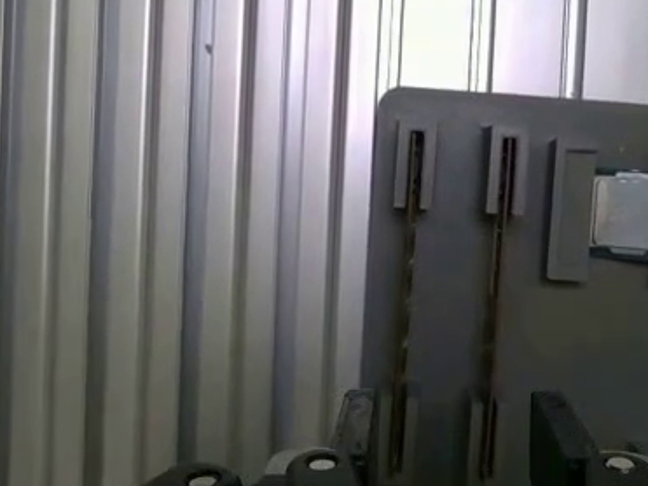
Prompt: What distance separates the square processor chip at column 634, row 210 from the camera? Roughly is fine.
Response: 11 in

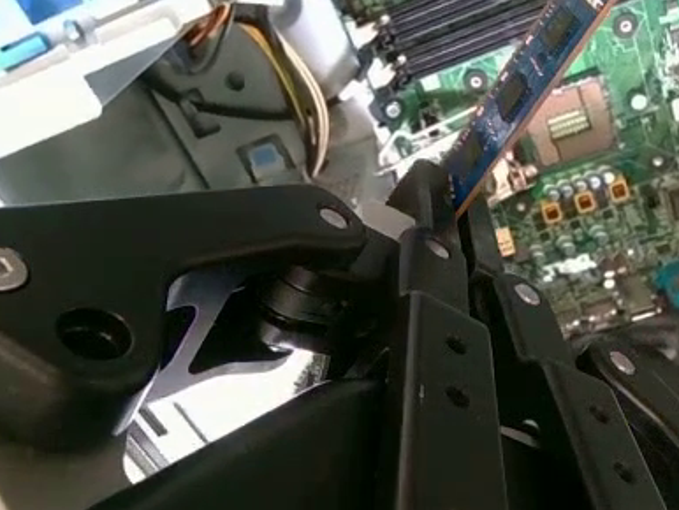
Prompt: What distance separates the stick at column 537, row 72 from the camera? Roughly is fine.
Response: 5 in

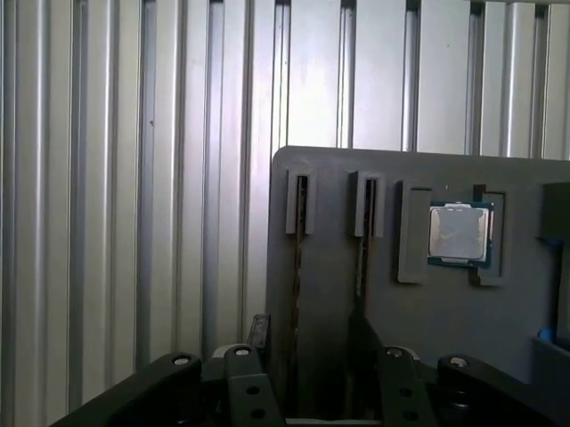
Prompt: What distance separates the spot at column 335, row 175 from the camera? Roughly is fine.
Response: 8 in

